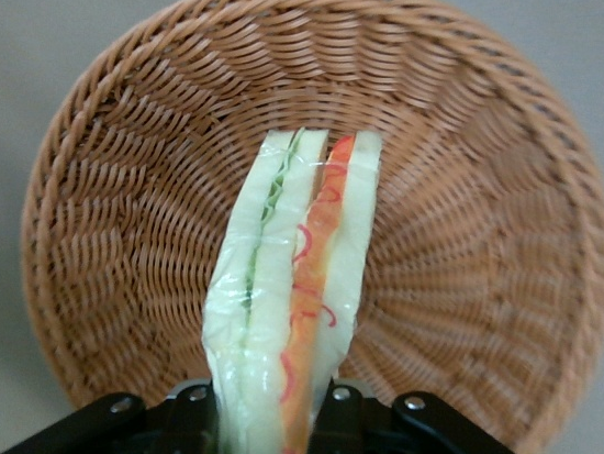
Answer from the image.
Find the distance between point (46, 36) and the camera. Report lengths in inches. 9.8
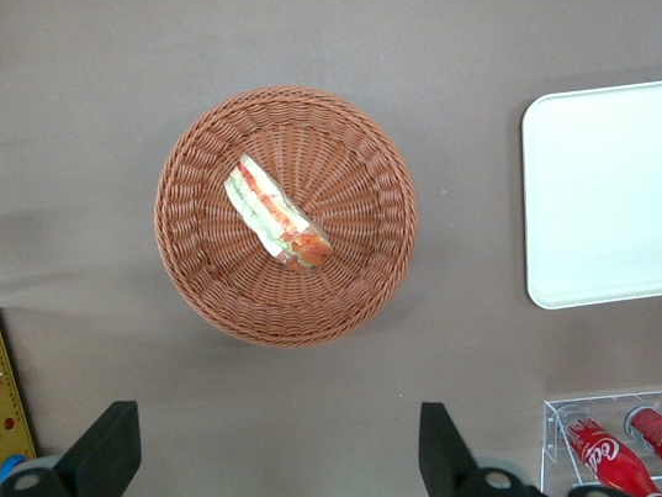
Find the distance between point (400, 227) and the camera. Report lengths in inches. 21.7
